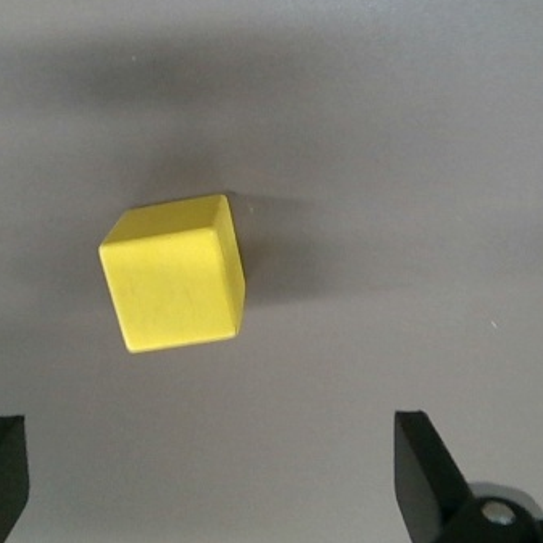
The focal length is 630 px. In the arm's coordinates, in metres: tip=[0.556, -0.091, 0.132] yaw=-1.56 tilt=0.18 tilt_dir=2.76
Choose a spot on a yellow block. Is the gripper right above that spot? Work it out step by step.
Yellow block: pixel (171, 260)
Spot straight below the gripper: (247, 240)
Error right in the picture ≈ -0.028 m
Error up in the picture ≈ 0.008 m, after correcting for the viewing angle (in raw pixels, the point is below the landing spot)
Picture right, in the arm's axes = (cos(yaw), sin(yaw)) = (cos(-1.56), sin(-1.56)) = (0.011, -1.000)
Picture up, in the arm's axes = (-sin(yaw), cos(yaw)) = (1.000, 0.011)
Move = error right · picture right + error up · picture up = -0.028 · (0.011, -1.000) + 0.008 · (1.000, 0.011) = (0.008, 0.028) m
New position = tip + move = (0.556, -0.091) + (0.008, 0.028) = (0.564, -0.063) m
Distance to move = √(0.008² + 0.028²) = 0.029 m
Lined up (within 0.02 m)? 0.029 ≥ 0.02, so no
